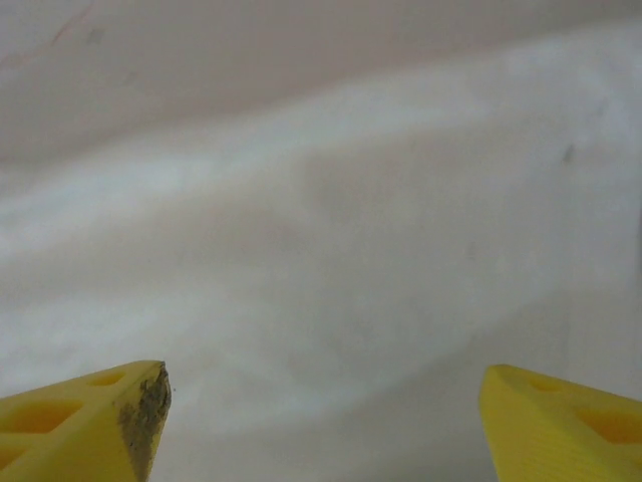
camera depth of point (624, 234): 0.137m
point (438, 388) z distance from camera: 0.150m
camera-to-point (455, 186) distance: 0.144m
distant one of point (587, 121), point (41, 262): Point (41, 262)
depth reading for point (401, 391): 0.153m
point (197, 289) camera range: 0.162m
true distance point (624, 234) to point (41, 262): 0.232m
